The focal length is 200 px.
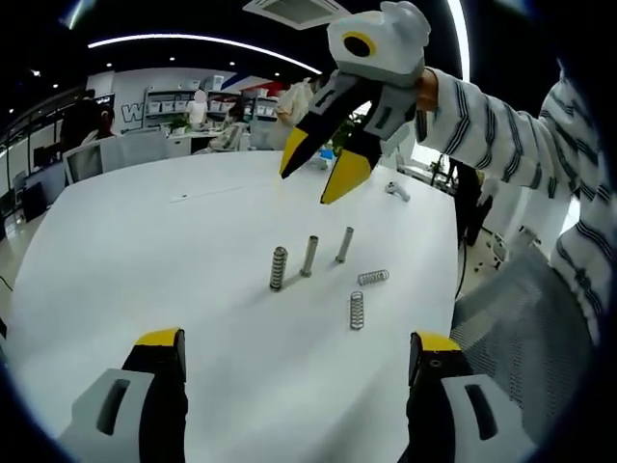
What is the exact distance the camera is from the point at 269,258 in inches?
11.69

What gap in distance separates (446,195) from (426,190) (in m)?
0.360

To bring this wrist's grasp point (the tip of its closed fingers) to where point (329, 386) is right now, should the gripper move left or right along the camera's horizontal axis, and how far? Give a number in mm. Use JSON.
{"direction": "right", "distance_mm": 20}

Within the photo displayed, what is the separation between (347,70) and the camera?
0.141 meters

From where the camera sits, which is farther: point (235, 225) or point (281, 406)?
point (235, 225)

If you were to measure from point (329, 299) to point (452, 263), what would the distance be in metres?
0.349

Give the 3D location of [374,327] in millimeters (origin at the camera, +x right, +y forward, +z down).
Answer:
(85, 216, 103)

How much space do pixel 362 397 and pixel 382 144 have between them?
218 mm

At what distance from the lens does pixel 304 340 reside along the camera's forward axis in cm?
19.0

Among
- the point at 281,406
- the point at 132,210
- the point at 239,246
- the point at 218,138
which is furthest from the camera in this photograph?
the point at 218,138

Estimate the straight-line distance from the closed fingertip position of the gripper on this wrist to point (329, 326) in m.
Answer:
0.105

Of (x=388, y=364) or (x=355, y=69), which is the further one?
(x=388, y=364)

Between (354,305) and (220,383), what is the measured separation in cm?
17.7

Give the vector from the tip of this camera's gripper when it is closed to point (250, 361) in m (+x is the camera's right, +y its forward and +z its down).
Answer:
(-0.052, 0.044, 0.052)

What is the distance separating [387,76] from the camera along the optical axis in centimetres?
12.0

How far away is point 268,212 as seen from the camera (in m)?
0.432

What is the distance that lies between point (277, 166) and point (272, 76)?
6.009m

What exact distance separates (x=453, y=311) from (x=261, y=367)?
29.8 cm

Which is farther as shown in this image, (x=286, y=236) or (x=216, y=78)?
(x=216, y=78)

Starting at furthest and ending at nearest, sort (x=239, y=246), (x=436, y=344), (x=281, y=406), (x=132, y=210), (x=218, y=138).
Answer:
(x=218, y=138) → (x=132, y=210) → (x=239, y=246) → (x=281, y=406) → (x=436, y=344)

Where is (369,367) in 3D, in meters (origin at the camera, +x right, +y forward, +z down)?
(0.067, 0.168, 0.128)

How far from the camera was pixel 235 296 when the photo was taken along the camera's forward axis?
0.223 m

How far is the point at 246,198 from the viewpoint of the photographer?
0.484 meters

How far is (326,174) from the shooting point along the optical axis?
2.921ft

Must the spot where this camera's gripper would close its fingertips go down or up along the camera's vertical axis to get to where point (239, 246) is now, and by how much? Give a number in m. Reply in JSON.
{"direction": "up", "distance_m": 0.049}

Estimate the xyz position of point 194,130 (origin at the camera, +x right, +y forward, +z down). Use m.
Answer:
(-2.141, 3.191, -2.157)

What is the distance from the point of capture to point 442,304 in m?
0.262
